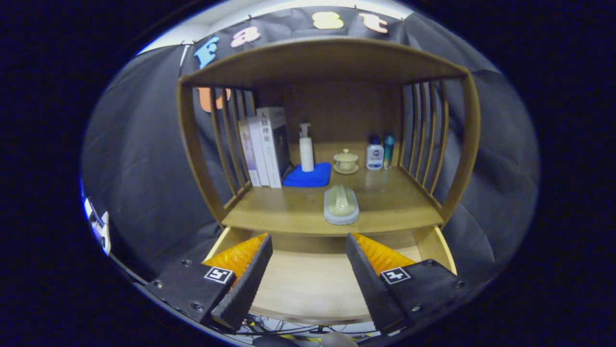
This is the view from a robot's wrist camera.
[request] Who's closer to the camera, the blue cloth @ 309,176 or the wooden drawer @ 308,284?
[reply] The wooden drawer
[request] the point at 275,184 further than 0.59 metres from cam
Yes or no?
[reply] No
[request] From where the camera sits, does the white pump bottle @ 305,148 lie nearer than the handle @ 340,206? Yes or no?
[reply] No
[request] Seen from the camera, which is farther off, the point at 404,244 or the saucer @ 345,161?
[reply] The saucer @ 345,161
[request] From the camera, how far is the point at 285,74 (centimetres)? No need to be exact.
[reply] Roughly 32 centimetres
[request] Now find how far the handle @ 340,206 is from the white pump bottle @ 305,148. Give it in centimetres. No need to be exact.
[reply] Roughly 28 centimetres
